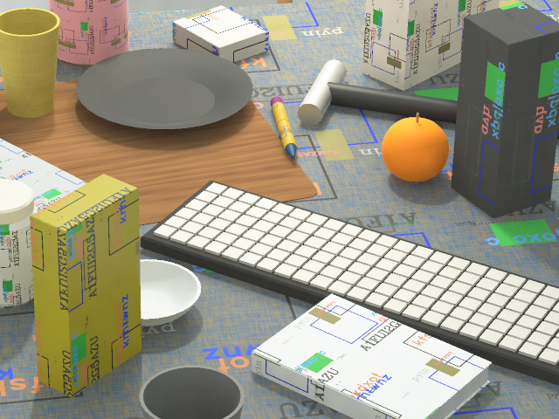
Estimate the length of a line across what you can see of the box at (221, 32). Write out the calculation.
Actual size: about 11.0 cm
Edge pixels: (178, 19), (268, 46)
Size in the image = sqrt((268 - 178)^2 + (46 - 19)^2) = 94 px
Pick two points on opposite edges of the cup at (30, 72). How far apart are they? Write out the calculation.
Actual size: about 11.7 cm
Edge pixels: (30, 8), (30, 117)
Size in the image = 117 - 8 = 109 px
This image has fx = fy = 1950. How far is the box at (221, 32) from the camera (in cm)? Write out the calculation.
Distance from the camera = focal length * actual size / size in the image = 1950 * 11.0 / 94 = 228.2 cm
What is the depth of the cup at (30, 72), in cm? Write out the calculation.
Distance from the camera = focal length * actual size / size in the image = 1950 * 11.7 / 109 = 209.3 cm
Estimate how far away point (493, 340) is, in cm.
172.0
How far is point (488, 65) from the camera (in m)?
1.87
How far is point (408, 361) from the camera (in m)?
1.68
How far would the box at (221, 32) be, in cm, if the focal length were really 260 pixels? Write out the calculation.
Distance from the camera = focal length * actual size / size in the image = 260 * 11.0 / 94 = 30.4 cm
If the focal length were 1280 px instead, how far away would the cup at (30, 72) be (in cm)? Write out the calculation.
Distance from the camera = focal length * actual size / size in the image = 1280 * 11.7 / 109 = 137.4 cm
